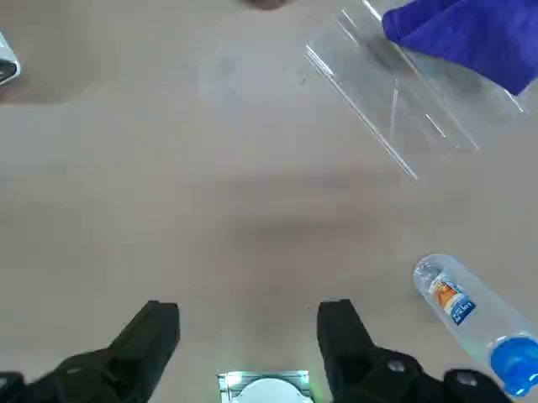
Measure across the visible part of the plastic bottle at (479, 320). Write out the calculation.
True span ≈ 8.9 cm
Opposite edges: (458, 342), (501, 299)
Apparent span = √((501 - 458)² + (342 - 299)²) = 61 px
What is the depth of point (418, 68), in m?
0.526
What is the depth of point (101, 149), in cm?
58.4
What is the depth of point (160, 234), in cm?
62.3
